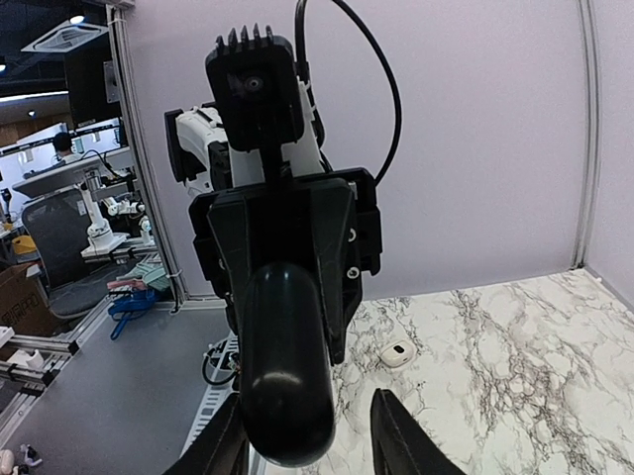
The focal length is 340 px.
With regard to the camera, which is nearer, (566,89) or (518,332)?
(518,332)

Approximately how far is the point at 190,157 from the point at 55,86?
198.27 inches

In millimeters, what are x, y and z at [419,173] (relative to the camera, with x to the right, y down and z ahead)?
(226, -126, 662)

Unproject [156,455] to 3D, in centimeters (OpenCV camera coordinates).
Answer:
(-22.1, 31.9, 39.0)

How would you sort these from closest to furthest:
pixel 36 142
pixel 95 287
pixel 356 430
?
pixel 356 430, pixel 95 287, pixel 36 142

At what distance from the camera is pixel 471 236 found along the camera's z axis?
0.70 meters

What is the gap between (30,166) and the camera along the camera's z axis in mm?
2828

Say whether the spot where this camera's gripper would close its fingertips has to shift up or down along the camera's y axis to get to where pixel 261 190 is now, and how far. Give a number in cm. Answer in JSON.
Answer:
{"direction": "up", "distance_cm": 7.5}

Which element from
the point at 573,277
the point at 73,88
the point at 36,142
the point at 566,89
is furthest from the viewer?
the point at 36,142

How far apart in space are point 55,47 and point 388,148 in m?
4.74

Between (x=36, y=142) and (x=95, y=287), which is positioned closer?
(x=95, y=287)

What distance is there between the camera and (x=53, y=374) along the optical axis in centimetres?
55.2

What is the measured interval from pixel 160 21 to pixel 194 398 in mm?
726

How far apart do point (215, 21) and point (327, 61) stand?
240 millimetres

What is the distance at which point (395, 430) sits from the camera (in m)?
0.07

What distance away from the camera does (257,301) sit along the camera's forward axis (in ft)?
0.36

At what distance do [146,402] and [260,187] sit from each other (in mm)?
510

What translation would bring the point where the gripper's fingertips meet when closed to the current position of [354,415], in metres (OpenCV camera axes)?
(0.064, 0.202, 0.341)

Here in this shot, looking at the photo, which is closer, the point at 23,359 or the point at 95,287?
the point at 23,359

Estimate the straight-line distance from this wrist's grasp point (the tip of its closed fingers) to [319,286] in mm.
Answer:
51

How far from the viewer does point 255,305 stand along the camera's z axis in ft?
0.36

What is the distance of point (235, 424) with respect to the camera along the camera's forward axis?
77 mm

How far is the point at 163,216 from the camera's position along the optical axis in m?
0.74

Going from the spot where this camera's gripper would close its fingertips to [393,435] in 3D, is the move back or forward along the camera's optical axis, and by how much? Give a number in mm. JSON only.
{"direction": "back", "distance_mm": 23}

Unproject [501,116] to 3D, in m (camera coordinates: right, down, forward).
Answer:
(0.400, -0.247, 0.600)

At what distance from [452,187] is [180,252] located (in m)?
0.63

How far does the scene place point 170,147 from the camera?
0.48 meters
